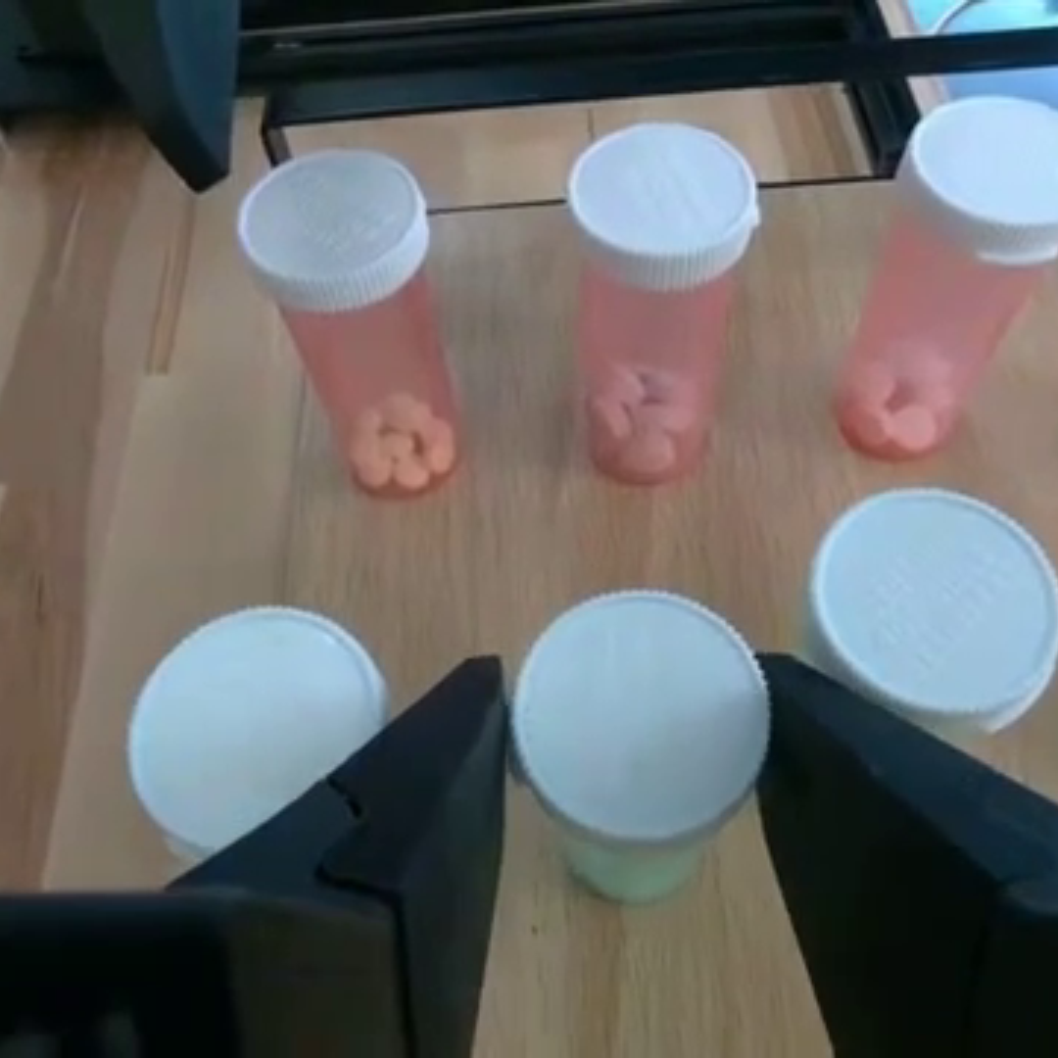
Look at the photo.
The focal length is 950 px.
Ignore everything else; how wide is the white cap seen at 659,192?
Just about 2.5 cm.
